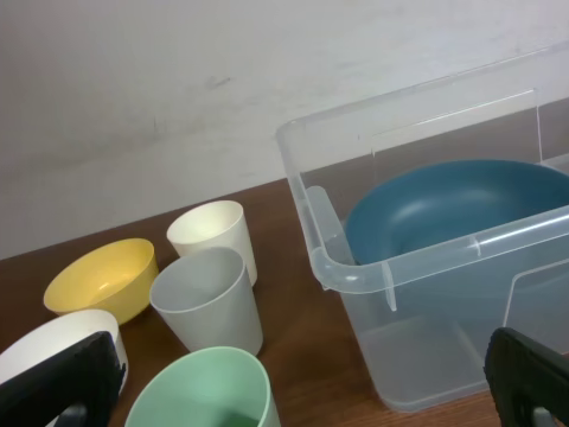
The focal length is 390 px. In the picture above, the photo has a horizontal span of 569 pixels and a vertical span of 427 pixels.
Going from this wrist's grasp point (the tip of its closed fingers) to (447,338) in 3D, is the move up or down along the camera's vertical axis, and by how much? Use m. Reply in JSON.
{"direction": "down", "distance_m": 0.036}

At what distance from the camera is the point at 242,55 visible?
546 millimetres

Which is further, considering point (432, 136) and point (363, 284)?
point (432, 136)

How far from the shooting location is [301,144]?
1.291ft

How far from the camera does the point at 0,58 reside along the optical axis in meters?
0.54

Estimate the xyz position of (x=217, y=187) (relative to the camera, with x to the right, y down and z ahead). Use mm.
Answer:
(-107, -41, 632)

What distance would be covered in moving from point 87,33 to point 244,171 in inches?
11.07

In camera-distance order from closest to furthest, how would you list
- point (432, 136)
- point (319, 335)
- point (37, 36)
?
point (319, 335) < point (432, 136) < point (37, 36)

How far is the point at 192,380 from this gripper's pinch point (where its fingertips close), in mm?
161

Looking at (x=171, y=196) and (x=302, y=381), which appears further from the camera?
(x=171, y=196)

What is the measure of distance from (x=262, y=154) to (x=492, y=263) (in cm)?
46.5

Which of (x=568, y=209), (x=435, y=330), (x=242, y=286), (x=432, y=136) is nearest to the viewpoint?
(x=568, y=209)

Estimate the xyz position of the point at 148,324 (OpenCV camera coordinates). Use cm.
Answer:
(-14.1, 11.6, 40.9)

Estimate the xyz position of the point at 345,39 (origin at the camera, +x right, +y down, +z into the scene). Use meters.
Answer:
(0.088, -0.248, 0.545)

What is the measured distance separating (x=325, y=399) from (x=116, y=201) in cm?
49.0

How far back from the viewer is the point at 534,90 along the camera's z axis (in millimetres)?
399

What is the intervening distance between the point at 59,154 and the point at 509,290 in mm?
621

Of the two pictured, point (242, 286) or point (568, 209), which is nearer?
point (568, 209)

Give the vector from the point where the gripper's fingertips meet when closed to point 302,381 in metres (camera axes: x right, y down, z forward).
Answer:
(0.010, 0.095, 0.199)

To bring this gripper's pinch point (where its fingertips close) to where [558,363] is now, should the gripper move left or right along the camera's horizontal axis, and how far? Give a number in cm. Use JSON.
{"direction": "right", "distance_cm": 4.7}

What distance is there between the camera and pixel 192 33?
0.53 meters

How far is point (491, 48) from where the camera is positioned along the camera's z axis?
1.844 feet

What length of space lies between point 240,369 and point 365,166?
0.876ft

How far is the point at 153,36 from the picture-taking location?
0.53 meters

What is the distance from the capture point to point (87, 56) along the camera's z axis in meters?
0.54

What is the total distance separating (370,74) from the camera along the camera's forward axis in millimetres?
568

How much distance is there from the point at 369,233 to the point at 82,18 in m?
0.47
